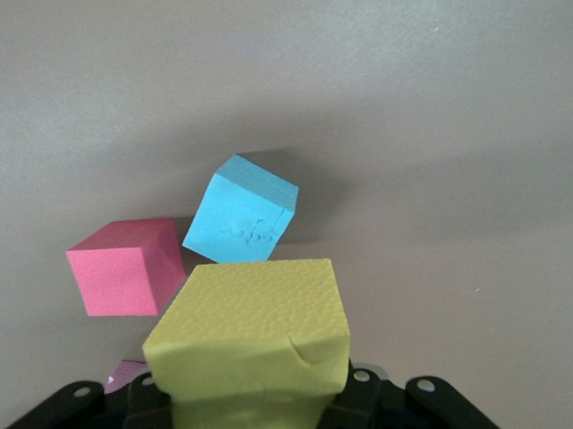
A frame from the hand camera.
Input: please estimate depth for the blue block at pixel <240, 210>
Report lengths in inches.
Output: 9.1 inches or so.
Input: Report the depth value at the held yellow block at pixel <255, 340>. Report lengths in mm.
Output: Roughly 98 millimeters from the viewpoint.
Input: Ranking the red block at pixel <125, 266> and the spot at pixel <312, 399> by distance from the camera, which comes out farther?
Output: The red block at pixel <125, 266>, it's more distant.
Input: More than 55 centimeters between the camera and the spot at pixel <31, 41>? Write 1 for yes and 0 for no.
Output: 0
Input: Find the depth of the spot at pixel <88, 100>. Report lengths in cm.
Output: I'd estimate 26.9 centimeters.
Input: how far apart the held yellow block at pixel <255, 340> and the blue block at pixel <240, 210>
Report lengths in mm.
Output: Looks like 142 millimeters.
